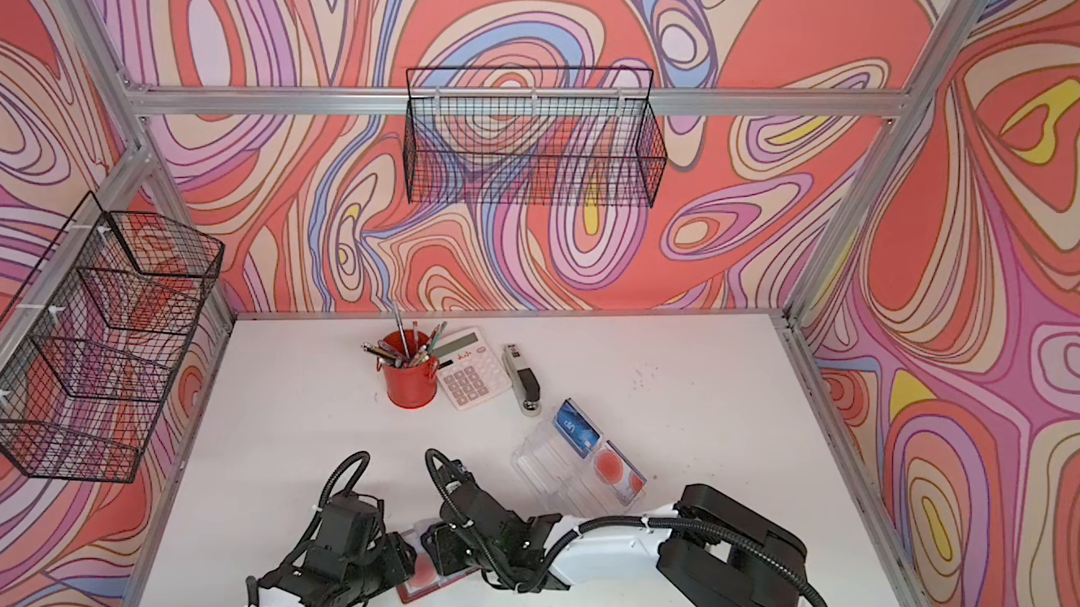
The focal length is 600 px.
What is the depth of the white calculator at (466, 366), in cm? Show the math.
Real size: about 12.8 cm
Edge pixels: (437, 381), (496, 352)
Size in the image = sqrt((496 - 437)^2 + (381 - 352)^2) = 66 px
Depth = focal length * real size / size in the image = 600 * 12.8 / 66 = 116.4 cm
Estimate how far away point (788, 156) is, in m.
1.032
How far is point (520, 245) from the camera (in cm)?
117.1
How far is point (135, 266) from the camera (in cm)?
90.3
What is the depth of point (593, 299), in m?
1.266
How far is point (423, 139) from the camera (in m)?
1.006
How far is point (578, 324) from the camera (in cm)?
125.4
